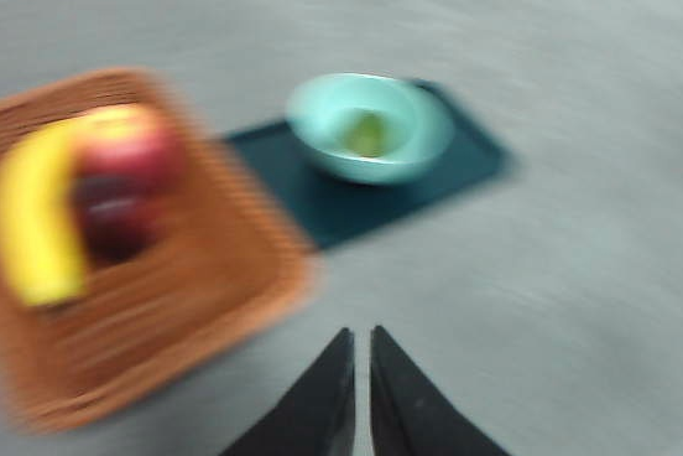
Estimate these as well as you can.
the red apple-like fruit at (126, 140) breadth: 7.7 centimeters
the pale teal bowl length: 16.9 centimeters
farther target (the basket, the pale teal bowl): the pale teal bowl
